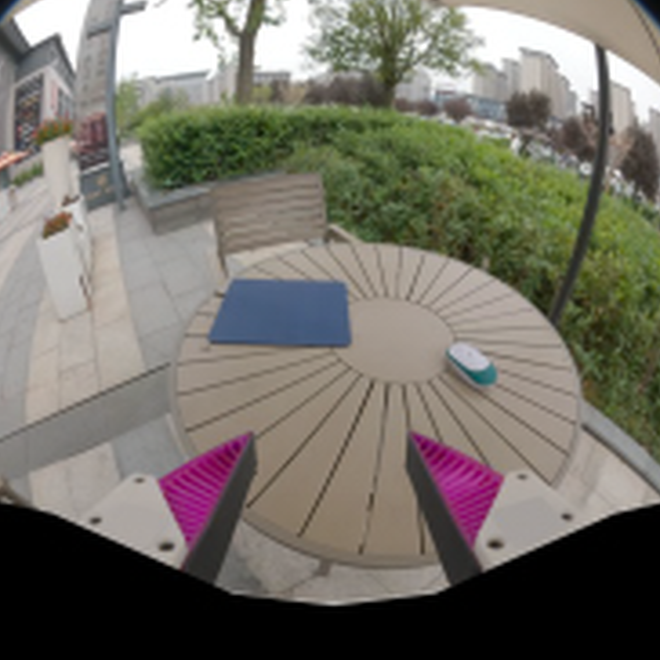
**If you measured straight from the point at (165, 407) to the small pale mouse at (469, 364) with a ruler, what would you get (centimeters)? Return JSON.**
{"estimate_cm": 127.7}

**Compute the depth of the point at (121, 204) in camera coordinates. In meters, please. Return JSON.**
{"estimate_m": 3.426}

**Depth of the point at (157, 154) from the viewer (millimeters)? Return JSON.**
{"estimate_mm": 2552}

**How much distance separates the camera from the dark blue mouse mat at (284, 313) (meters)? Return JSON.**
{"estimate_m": 0.611}

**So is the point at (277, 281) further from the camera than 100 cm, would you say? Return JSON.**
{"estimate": false}

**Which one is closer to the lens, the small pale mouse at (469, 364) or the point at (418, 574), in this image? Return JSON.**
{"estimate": "small pale mouse at (469, 364)"}

